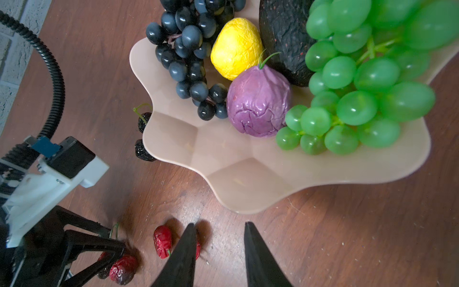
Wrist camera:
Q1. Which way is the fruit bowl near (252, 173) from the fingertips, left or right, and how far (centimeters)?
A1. right 2.8 centimeters

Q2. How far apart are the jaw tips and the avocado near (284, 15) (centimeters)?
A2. approximately 15.4 centimeters

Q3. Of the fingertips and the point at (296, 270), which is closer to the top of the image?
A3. the fingertips

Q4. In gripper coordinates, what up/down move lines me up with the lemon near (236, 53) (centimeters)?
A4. up 8.7 centimeters

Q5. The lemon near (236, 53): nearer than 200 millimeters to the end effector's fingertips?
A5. yep

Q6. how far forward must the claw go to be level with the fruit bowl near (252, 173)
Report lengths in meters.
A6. approximately 0.046 meters

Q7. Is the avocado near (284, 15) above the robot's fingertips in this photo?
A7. yep

